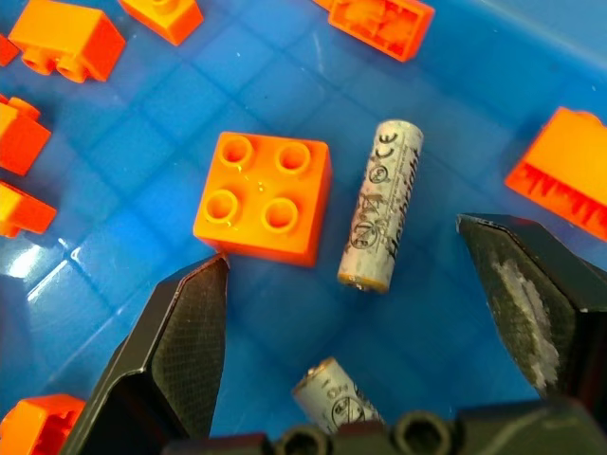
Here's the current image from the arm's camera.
Q: Distance of point [269, 106] from the lens? Roughly is fine. Use a full sentence.
A: Measured from the camera, point [269, 106] is 131 mm away.
Q: Which is at a greater distance from the camera, point [531, 373] or the orange square brick at [264, 196]? Use a full sentence.
A: From the camera's viewpoint, the farther of point [531, 373] and the orange square brick at [264, 196] is the orange square brick at [264, 196].
Q: How far away does point [241, 305] sit from the point where this was shot? Roughly is fine. Use a full sentence.
A: Along the camera's viewing axis, point [241, 305] is 111 mm out.
Q: At what distance from the camera does point [436, 68] appear? Roughly is fine. Use a full sentence.
A: In this image, the depth of point [436, 68] is roughly 125 mm.
Q: Quick sanity check: point [148, 191] more than 320 mm out from the camera? Yes or no?
A: No.
